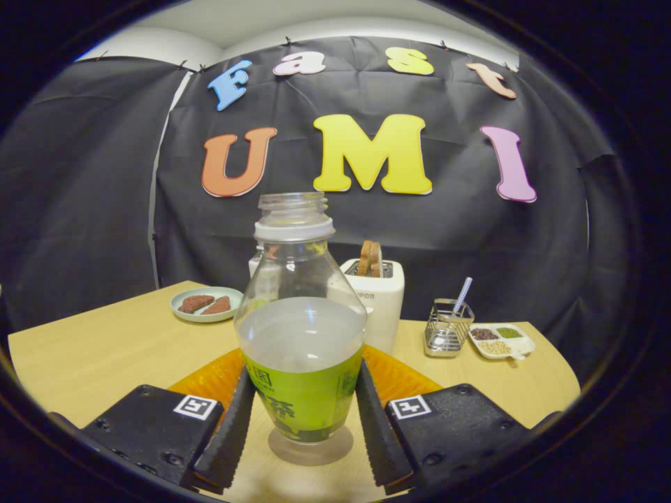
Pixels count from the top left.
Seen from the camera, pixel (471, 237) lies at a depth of 53.0cm.
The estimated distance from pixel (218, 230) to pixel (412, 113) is 78.0cm.
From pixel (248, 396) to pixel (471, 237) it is 62.1cm.
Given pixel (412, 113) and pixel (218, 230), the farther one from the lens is pixel (218, 230).
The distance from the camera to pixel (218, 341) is 36.6cm.
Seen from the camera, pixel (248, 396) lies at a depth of 9.0cm.
